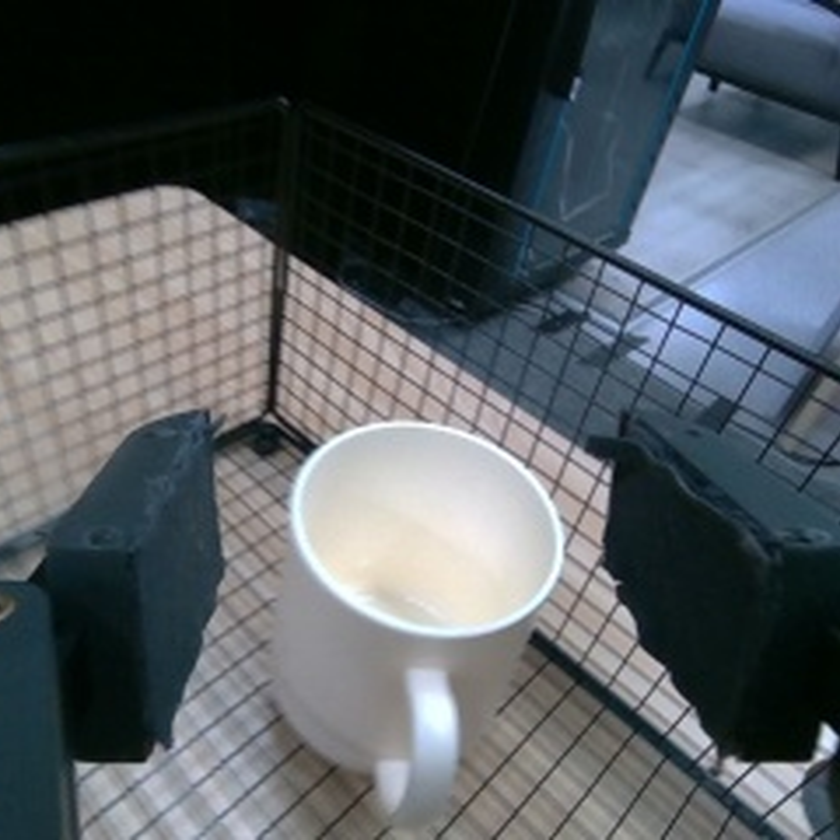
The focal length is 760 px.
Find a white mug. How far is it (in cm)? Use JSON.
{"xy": [428, 537], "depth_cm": 27.1}
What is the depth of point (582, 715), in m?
0.29
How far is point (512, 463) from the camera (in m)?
0.24
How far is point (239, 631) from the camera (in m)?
0.30
